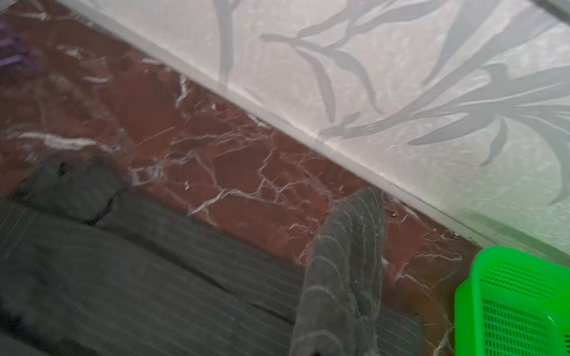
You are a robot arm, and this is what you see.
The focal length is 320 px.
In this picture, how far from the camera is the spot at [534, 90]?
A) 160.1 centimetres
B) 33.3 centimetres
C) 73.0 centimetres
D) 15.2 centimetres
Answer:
B
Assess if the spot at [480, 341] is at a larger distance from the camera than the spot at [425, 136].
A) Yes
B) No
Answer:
B
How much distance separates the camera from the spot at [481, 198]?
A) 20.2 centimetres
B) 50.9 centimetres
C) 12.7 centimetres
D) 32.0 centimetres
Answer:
B
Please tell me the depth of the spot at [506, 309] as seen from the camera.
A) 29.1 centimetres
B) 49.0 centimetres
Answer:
B
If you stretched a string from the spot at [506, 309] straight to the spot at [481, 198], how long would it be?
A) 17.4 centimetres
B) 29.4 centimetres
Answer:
A
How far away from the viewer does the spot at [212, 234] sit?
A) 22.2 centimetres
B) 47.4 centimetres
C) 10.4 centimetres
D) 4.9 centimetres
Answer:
B
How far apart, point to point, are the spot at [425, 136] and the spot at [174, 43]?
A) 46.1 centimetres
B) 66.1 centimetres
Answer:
A
